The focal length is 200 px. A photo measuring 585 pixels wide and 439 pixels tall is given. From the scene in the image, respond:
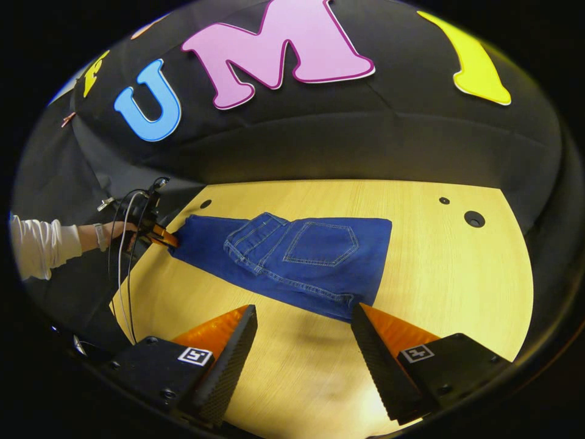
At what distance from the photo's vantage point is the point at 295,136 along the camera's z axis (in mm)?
451

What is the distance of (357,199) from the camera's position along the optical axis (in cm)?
47.4

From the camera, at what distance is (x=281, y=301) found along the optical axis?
1.021ft

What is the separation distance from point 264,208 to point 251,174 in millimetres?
190

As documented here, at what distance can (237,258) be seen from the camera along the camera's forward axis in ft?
1.271

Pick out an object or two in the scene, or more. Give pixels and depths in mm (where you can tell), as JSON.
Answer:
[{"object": "back pocket", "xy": [320, 244], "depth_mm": 364}, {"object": "white sleeve", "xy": [37, 247]}, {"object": "yellow table", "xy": [454, 274], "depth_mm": 230}]

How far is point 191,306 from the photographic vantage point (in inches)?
14.25

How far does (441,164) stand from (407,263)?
0.294m

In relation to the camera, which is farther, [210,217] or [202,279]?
[210,217]

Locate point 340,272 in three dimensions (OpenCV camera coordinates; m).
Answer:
(0.079, 0.099, 0.304)

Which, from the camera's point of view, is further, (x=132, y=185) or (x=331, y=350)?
(x=132, y=185)

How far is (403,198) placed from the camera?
0.414 m

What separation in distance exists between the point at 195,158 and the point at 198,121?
0.222 metres

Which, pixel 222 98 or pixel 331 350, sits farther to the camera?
pixel 222 98

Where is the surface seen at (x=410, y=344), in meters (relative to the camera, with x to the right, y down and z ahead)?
(0.062, 0.075, 0.068)

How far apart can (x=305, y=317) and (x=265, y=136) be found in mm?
485

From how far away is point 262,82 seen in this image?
0.323 metres

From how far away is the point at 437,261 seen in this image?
0.871 feet
